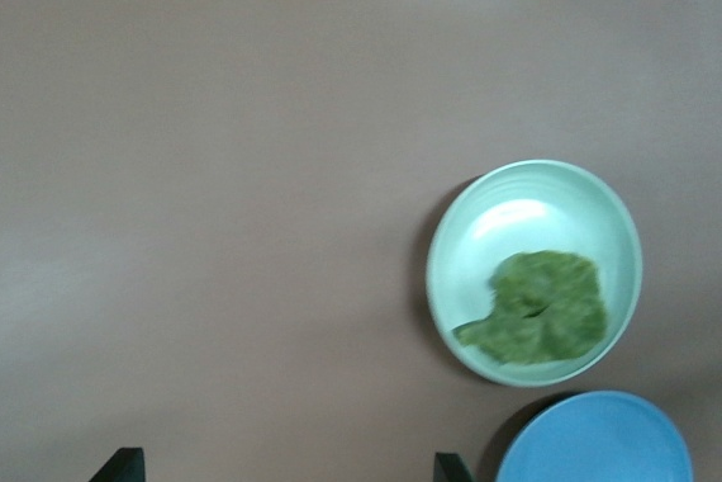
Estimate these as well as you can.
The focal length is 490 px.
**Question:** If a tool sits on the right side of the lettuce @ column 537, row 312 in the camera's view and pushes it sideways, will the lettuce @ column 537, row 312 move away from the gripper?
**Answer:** No.

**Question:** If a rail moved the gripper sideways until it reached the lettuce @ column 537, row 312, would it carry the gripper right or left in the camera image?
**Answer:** Right.

